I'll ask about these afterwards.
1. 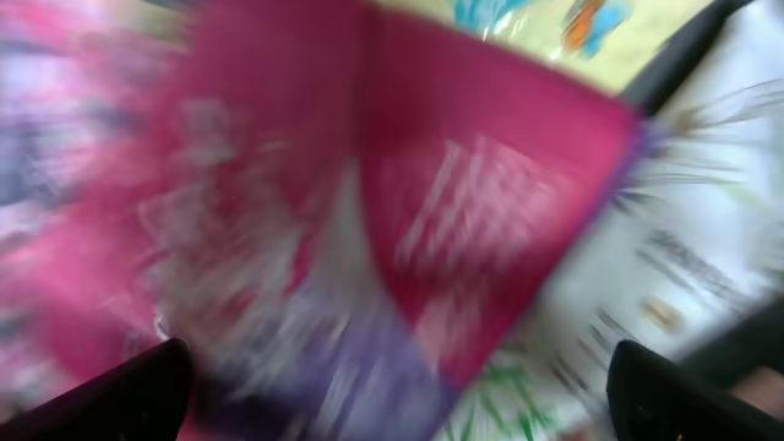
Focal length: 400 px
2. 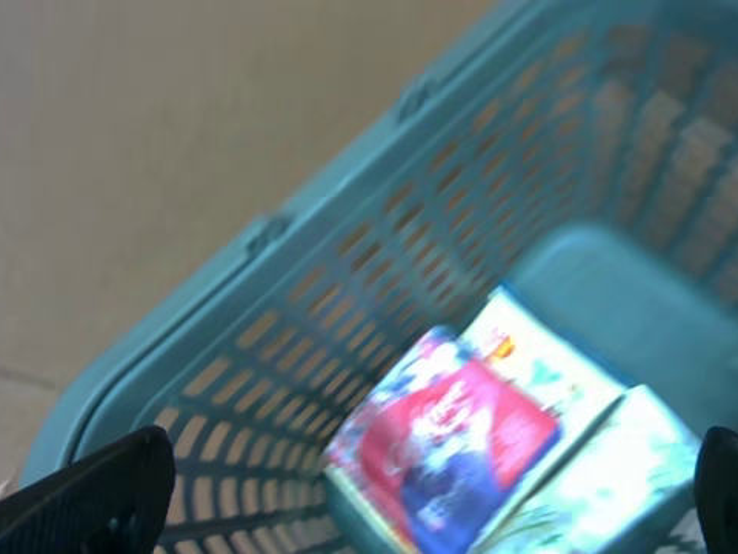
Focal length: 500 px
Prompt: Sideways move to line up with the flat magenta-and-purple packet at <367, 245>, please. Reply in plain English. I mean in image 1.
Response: My estimate is 7 millimetres left.

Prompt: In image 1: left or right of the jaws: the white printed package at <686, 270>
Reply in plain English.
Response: Right.

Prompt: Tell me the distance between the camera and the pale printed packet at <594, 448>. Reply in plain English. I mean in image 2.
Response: Looks like 388 millimetres.

